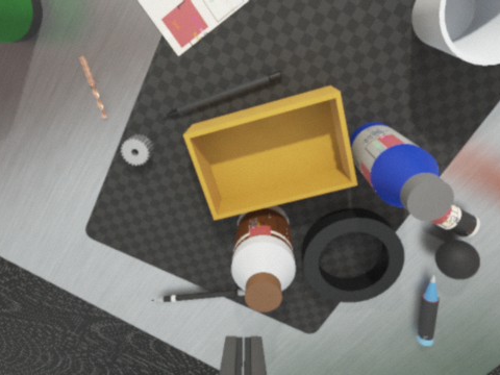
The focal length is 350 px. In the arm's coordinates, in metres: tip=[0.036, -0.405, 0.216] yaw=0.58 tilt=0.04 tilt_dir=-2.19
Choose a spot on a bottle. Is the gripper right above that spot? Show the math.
Bottle: at (264, 257)
Going straight down, the gripper lands at: (255, 167)
Error right in the image ≈ 0.011 m
Error up in the image ≈ -0.048 m
Image right, in the arm's axes = (cos(yaw), sin(yaw)) = (cos(0.58), sin(0.58)) = (0.836, 0.548)
Image up, in the arm's axes = (-sin(yaw), cos(yaw)) = (-0.548, 0.836)
Move = error right · image right + error up · image up = 0.011 · (0.836, 0.548) + (-0.048) · (-0.548, 0.836) = (0.036, -0.034) m
New position = tip + move = (0.036, -0.405) + (0.036, -0.034) = (0.072, -0.439) m
Length of the move = √(0.036² + (-0.034)²) = 0.050 m
Lined up (within 0.02 m)? 0.050 ≥ 0.02, so no
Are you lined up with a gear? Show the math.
Gear: at (138, 149)
Going straight down, the gripper lands at: (255, 167)
Error right in the image ≈ -0.116 m
Error up in the image ≈ 0.021 m
Image right, in the arm's axes = (cos(yaw), sin(yaw)) = (cos(0.58), sin(0.58)) = (0.836, 0.548)
Image up, in the arm's axes = (-sin(yaw), cos(yaw)) = (-0.548, 0.836)
Move = error right · image right + error up · image up = -0.116 · (0.836, 0.548) + 0.021 · (-0.548, 0.836) = (-0.108, -0.046) m
New position = tip + move = (0.036, -0.405) + (-0.108, -0.046) = (-0.072, -0.451) m
Length of the move = √((-0.108)² + (-0.046)²) = 0.117 m
Lined up (within 0.02 m)? 0.117 ≥ 0.02, so no
